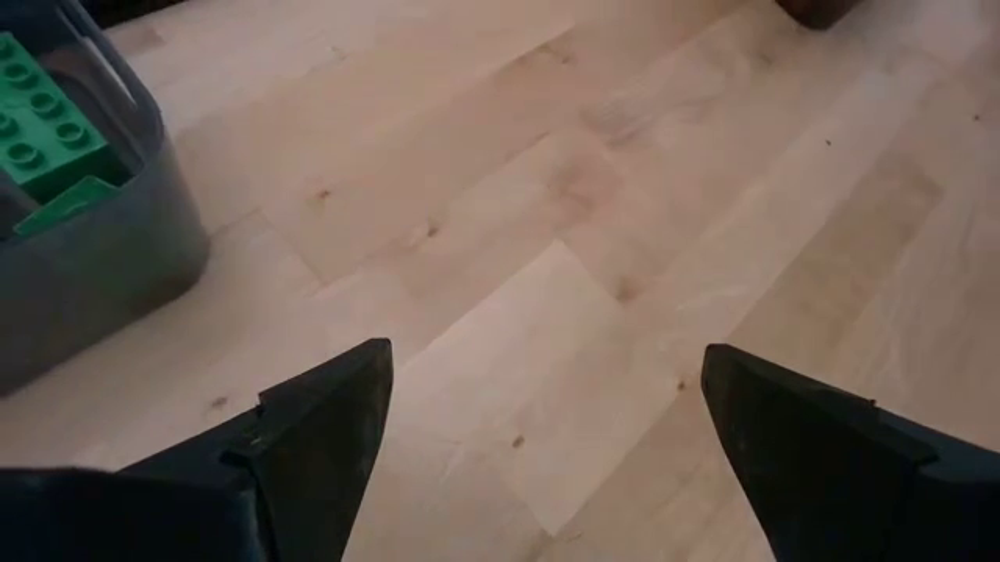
Forward distance along the gripper's pointing direction, fingertips to the green bin at (86, 250) in inches? Number only.
1.5

Which way in the onboard image, up or down, gets the tool pointing at the green bin at (86, 250)?
up

Should the TCP slide left or right to align with the green bin at (86, 250)?
left

